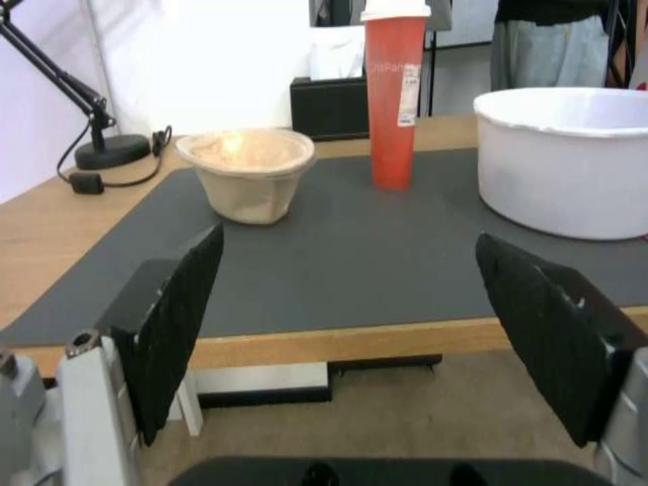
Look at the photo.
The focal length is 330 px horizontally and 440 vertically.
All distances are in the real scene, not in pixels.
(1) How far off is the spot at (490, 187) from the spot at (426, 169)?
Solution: 149 mm
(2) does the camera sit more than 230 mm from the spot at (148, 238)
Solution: yep
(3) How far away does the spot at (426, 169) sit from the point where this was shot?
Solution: 533 mm
